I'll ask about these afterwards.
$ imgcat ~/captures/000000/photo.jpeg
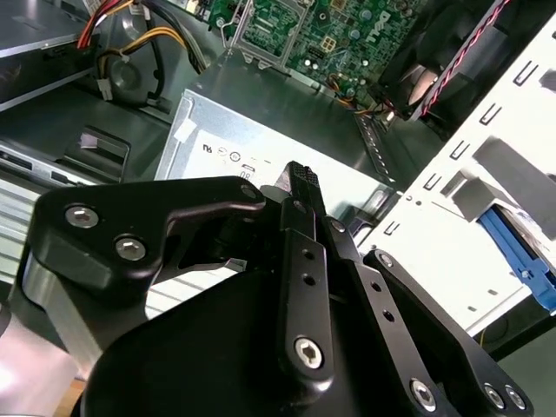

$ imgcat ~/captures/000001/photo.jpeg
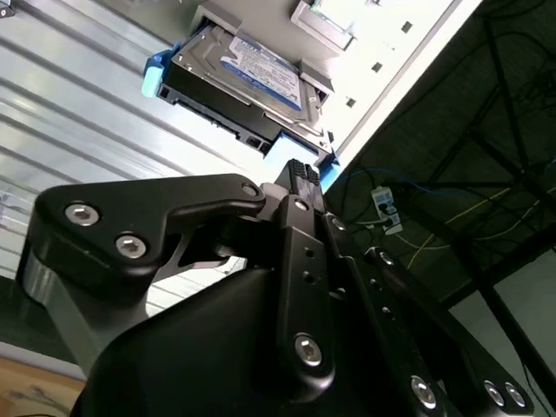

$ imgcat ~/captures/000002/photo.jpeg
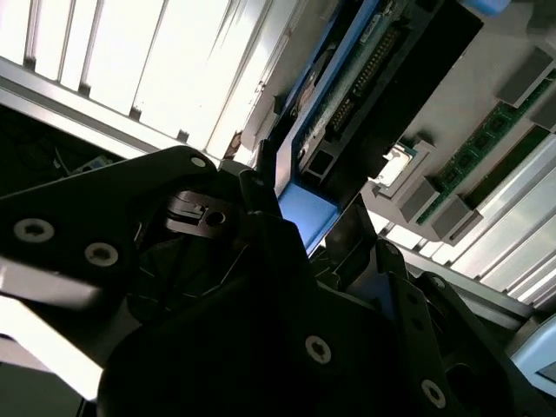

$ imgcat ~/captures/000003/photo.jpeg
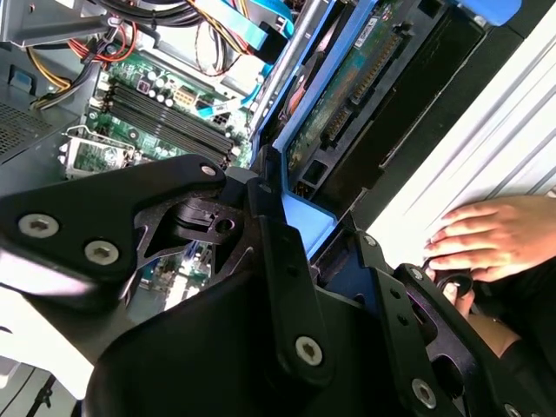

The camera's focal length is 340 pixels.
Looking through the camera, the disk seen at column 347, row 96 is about 127 mm away.
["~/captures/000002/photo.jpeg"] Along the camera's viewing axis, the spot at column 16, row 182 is 1196 mm out.
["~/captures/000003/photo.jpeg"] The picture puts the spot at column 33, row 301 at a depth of 62 mm.
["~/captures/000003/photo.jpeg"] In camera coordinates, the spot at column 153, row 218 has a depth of 91 mm.
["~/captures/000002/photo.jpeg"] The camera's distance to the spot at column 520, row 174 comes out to 288 mm.
